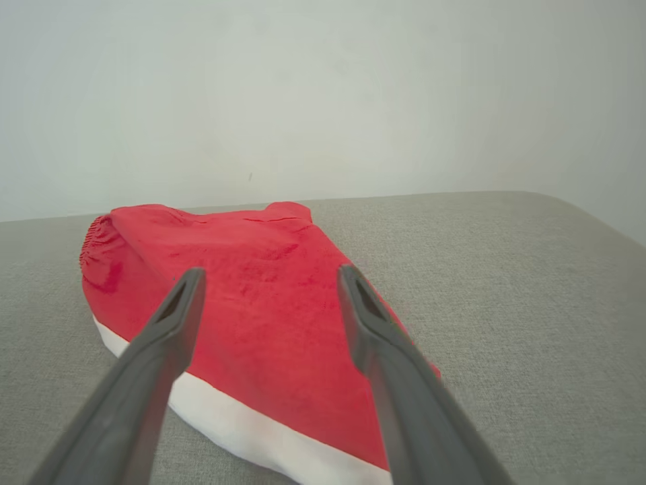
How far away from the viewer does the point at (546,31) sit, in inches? That's 22.0 inches.
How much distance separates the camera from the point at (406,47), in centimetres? It's 56.8 centimetres away.
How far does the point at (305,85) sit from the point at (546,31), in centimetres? Just about 38.2 centimetres.
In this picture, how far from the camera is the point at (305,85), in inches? Roughly 23.2 inches from the viewpoint.
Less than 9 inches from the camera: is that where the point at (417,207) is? No.
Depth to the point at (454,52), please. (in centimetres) It's roughly 57.2 centimetres from the lens.
